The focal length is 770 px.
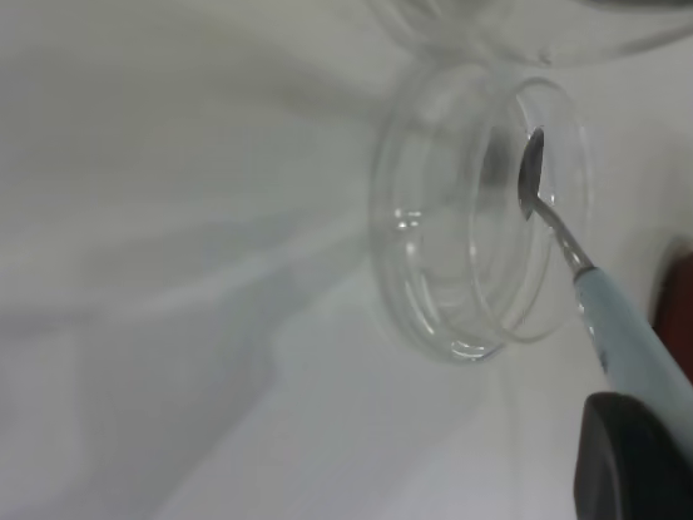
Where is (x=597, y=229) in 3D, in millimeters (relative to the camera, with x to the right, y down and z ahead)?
(101, -12, 309)

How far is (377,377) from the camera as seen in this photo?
8.17 inches

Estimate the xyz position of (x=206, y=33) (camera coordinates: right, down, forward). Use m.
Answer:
(-0.028, -0.045, 0.156)

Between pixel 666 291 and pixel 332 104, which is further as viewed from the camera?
pixel 666 291

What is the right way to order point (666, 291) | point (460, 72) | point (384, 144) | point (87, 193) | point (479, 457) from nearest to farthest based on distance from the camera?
point (87, 193)
point (384, 144)
point (460, 72)
point (479, 457)
point (666, 291)

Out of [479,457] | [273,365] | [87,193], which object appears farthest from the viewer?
[479,457]

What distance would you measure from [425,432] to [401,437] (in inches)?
0.46

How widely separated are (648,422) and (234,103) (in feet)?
0.337

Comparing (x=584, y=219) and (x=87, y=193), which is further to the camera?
(x=584, y=219)

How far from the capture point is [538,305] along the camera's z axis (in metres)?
0.275

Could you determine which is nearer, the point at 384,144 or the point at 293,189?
the point at 293,189

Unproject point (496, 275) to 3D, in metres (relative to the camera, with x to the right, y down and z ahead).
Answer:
(0.050, 0.005, 0.251)

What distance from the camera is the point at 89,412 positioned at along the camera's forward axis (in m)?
0.143

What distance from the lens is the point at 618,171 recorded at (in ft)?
1.052

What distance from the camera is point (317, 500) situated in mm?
193

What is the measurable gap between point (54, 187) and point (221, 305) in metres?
0.044

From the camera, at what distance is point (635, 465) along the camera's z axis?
0.100m

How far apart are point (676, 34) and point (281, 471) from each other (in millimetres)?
294

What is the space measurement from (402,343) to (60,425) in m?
0.101

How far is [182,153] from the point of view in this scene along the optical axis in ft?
0.507

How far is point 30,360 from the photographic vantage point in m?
0.134

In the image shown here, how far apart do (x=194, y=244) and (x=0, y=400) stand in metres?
0.047

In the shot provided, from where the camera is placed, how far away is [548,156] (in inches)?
10.70
